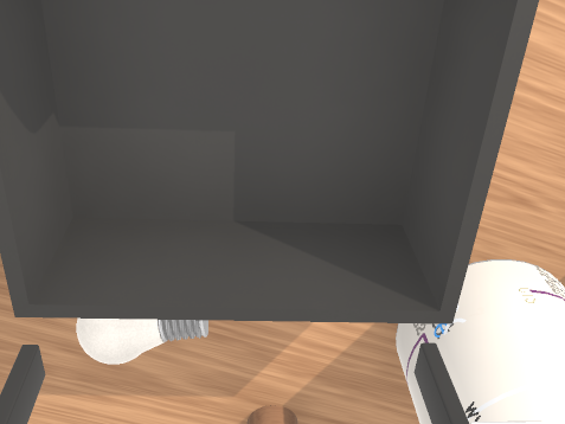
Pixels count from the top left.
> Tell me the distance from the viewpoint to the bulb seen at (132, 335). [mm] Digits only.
217
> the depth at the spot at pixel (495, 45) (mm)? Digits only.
147
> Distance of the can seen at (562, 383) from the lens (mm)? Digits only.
178
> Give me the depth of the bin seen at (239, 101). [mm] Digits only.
198
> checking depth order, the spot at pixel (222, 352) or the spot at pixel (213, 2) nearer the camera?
spot at pixel (213, 2)
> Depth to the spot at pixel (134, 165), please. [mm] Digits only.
208
